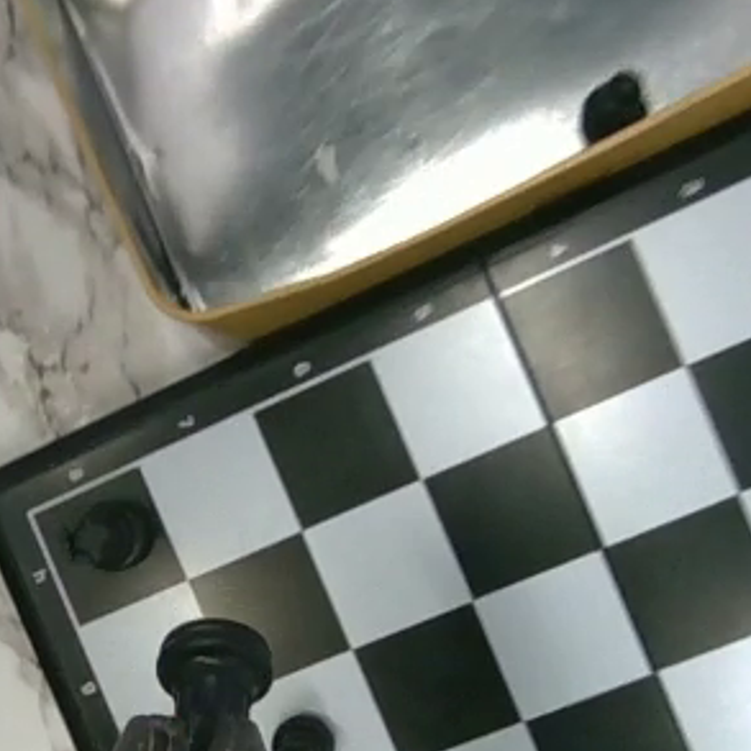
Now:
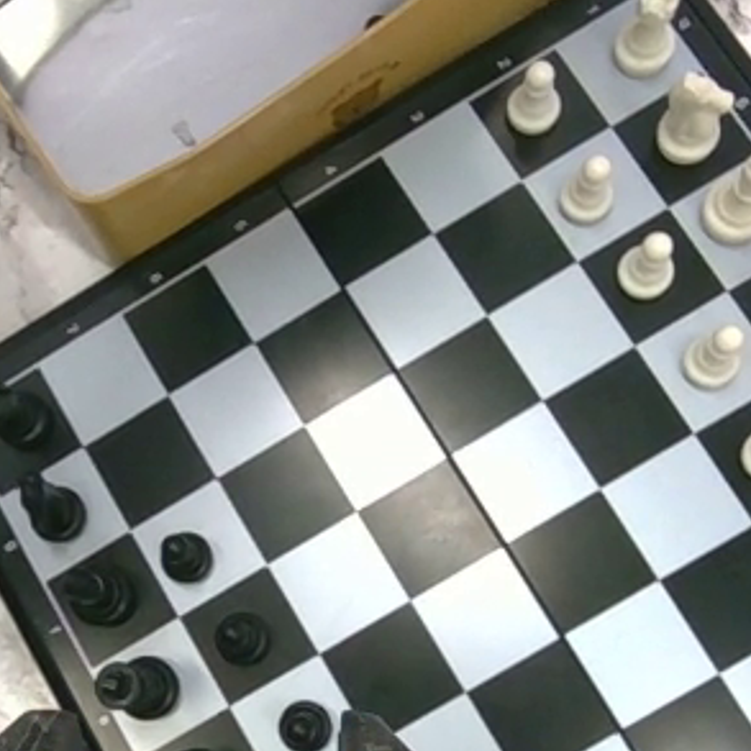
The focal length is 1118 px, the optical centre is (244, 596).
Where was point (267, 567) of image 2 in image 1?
out of view
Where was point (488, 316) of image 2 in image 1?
[740, 495]
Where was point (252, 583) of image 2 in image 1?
out of view
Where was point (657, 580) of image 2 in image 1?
out of view
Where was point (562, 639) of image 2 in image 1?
out of view
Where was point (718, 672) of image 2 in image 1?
out of view
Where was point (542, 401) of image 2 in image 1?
out of view
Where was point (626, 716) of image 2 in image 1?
out of view
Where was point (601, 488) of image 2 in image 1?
out of view
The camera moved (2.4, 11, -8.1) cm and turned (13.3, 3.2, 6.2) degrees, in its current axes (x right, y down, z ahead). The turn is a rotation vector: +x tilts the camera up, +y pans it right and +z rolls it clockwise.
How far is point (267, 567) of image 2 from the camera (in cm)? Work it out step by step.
In image 1: out of view, so can't triangulate
Depth ≈ 34.0 cm
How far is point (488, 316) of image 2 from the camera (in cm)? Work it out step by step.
In image 1: (740, 495)
Lens distortion: small
With the camera's turn undone = (740, 495) rotated by (-13.3, -3.2, -6.2) degrees = (668, 706)
Parallax in y = 706 − 316 = 390 px
Pixels from centre = 706 − 596 = 110 px
Depth = (focal length × move down − pixels from centre × move ahead) ÷ parallax = (1118 × 11 − 110 × (-8.1)) ÷ 390 = (12298 − (-891)) ÷ 390 = 13189 ÷ 390 = 33.8 cm
